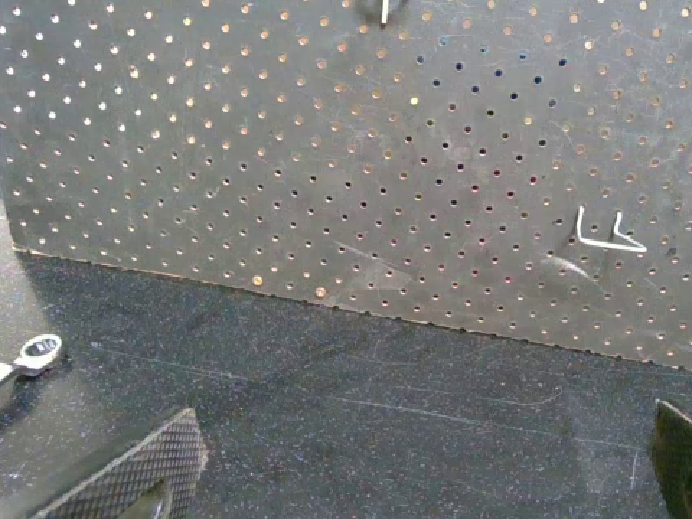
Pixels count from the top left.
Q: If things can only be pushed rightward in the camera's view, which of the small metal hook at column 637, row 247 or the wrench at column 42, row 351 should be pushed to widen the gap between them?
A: the small metal hook
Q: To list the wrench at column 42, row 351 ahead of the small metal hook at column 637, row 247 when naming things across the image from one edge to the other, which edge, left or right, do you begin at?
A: left
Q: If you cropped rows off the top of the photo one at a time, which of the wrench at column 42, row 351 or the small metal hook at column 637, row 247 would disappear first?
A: the small metal hook
